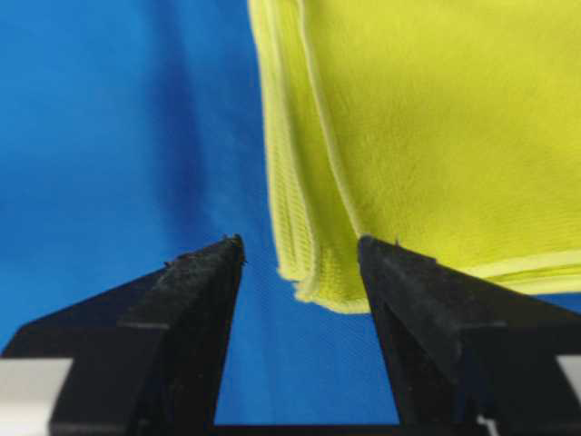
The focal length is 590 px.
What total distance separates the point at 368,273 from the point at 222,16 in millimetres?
170

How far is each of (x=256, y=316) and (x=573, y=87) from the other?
0.542 feet

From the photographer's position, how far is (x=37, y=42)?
0.900ft

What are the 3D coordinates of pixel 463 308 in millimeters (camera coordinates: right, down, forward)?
(29, 13, 96)

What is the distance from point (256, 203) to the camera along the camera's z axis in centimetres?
26.4

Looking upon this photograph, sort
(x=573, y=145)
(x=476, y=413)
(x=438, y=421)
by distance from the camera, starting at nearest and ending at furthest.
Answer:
(x=476, y=413) < (x=438, y=421) < (x=573, y=145)

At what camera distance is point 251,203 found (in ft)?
0.86

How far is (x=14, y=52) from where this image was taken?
0.28 meters

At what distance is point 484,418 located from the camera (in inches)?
3.12

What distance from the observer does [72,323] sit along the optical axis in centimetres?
8.9

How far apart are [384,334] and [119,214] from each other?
17.0 centimetres

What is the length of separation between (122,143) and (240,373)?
11.6 cm

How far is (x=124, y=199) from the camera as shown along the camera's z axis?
10.55 inches

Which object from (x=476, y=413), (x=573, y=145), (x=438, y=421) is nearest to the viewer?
(x=476, y=413)

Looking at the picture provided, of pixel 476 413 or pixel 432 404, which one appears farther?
pixel 432 404

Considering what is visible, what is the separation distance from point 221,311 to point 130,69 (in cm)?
17.8

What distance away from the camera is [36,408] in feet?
0.25

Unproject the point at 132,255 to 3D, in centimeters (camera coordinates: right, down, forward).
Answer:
(-6.9, 1.3, 26.6)

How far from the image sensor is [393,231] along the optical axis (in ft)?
0.81

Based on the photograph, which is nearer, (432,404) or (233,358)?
(432,404)

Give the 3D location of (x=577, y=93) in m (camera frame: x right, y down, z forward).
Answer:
(0.121, -0.055, 0.245)

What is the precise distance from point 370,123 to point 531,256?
3.37 inches
